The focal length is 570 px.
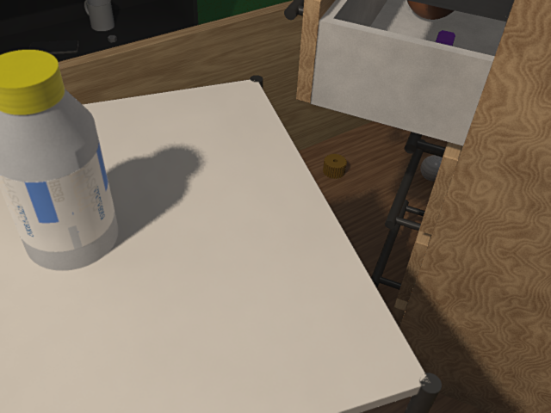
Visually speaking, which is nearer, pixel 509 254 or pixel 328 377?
pixel 328 377

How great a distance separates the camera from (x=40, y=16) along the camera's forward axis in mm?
2039

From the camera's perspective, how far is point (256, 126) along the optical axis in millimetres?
388

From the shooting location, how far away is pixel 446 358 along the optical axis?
58.4 centimetres

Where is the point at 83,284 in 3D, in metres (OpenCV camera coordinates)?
(-0.097, 0.039, 0.288)

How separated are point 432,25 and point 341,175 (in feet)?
1.10

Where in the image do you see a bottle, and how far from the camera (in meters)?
(52,166), 0.247 meters

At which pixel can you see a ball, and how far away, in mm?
(430, 167), 852 mm

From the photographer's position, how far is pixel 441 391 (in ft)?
2.05

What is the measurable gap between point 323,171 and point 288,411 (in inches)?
25.76

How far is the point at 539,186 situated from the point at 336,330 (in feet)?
0.73

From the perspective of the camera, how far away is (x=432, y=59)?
15.74 inches

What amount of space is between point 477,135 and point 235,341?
0.24 meters

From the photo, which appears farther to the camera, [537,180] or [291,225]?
[537,180]

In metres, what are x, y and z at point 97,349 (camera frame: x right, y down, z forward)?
(-0.082, 0.066, 0.262)

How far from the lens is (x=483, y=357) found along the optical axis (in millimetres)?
560

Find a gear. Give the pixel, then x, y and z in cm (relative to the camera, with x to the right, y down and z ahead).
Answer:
(334, 166), at (8.9, -6.0, 86.0)

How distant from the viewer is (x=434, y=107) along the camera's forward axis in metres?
0.42

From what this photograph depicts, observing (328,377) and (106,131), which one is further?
(106,131)

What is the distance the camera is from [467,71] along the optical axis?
39.5 centimetres
